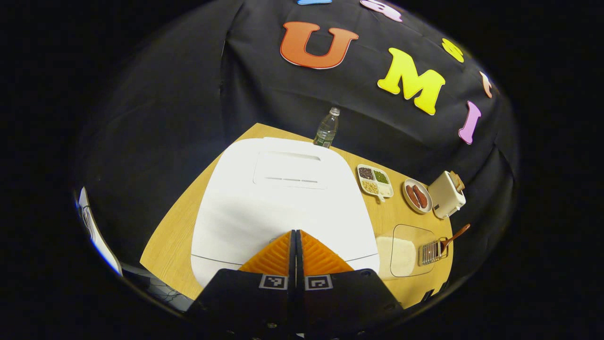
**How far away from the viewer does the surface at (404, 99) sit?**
47.0 centimetres

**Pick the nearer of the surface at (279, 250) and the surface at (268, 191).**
the surface at (279, 250)

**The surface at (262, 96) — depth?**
56.7 centimetres

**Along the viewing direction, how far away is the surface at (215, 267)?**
10.2 centimetres

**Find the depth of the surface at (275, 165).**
22.6 centimetres

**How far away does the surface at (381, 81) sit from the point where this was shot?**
44.8 centimetres

